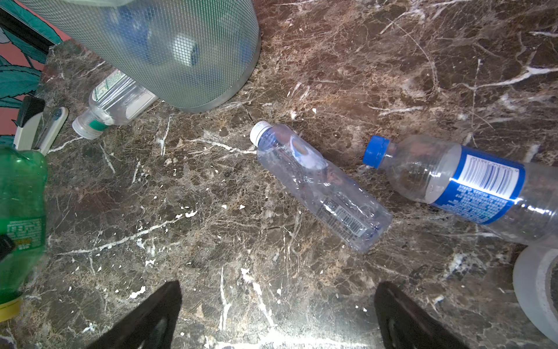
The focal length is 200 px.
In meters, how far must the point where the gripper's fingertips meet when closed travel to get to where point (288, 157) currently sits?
0.143

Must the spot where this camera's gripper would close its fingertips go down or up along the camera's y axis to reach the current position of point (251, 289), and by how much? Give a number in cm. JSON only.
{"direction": "down", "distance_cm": 7.7}

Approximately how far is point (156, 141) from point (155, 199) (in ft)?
0.339

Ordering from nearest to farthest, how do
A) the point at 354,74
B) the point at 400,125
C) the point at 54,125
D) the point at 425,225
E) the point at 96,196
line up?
the point at 425,225, the point at 400,125, the point at 354,74, the point at 96,196, the point at 54,125

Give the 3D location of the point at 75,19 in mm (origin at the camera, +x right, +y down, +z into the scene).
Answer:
(-187, -141, 182)

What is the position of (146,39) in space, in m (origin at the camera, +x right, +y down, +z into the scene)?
(-0.137, -0.140, 0.206)

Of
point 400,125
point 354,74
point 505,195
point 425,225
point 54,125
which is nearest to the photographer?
point 505,195

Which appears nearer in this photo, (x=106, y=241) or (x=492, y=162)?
(x=492, y=162)

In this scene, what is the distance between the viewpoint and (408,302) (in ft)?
0.253

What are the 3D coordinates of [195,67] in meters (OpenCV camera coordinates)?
(-0.105, -0.138, 0.254)

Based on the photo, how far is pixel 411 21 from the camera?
0.870 ft

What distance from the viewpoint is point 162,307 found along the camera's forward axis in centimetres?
7.8

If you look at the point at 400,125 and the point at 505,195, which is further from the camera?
the point at 400,125

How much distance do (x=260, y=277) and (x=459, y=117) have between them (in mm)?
293

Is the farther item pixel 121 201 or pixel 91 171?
pixel 91 171

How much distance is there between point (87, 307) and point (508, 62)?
0.658 meters

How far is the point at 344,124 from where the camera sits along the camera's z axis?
0.259m

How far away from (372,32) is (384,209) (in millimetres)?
245

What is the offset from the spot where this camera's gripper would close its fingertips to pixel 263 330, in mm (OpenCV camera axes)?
(-15, 115, 137)

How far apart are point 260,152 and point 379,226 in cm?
14.6

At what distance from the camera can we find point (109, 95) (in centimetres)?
33.3

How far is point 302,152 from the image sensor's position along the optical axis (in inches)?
8.41

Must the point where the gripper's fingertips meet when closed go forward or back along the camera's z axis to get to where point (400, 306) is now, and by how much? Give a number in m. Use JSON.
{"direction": "back", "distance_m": 0.019}

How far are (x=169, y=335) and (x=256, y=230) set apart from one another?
179 mm

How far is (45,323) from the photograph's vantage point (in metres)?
0.334

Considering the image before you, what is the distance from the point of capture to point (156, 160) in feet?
1.129

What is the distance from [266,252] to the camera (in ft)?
0.824
